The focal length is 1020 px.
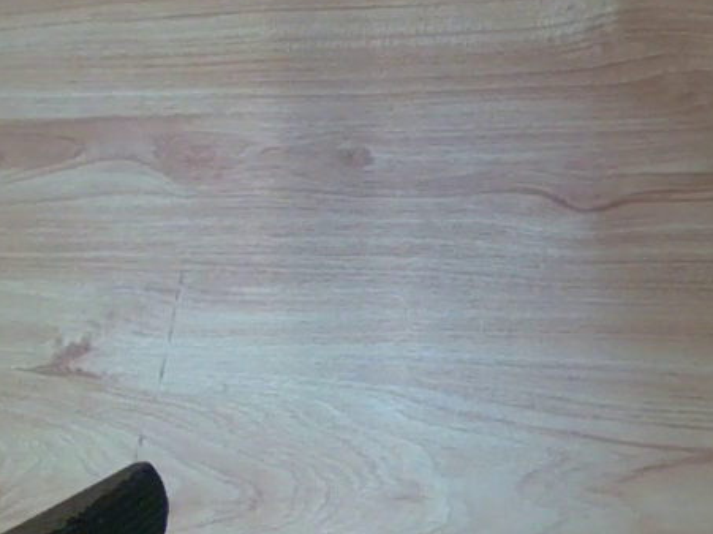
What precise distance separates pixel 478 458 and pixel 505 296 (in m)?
0.04

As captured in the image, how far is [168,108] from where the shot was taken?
284 millimetres

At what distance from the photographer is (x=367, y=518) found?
0.917 feet

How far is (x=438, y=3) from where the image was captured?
24.9 cm

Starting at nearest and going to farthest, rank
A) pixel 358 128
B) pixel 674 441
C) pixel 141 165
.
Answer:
pixel 674 441 < pixel 358 128 < pixel 141 165

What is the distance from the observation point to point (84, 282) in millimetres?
304

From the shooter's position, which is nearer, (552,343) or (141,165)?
(552,343)

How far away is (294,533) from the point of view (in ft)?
0.95

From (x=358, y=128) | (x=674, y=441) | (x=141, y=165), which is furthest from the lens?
(x=141, y=165)

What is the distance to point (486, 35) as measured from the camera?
0.25m

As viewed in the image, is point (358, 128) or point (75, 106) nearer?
point (358, 128)

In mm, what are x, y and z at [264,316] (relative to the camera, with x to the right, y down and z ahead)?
(-24, 14, 282)

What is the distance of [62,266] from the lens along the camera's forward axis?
0.31 m

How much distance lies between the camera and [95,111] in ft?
0.96

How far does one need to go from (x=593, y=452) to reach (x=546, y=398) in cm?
1.8

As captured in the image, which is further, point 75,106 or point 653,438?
point 75,106

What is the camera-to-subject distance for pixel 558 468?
25.4 cm

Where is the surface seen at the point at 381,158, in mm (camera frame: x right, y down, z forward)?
(7, -27, 261)

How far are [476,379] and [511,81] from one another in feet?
0.25

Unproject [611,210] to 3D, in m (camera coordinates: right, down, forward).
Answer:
(0.061, -0.013, 0.240)

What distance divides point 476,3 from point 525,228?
2.14 inches

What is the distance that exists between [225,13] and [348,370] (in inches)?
3.83

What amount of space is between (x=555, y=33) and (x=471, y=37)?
0.067 ft
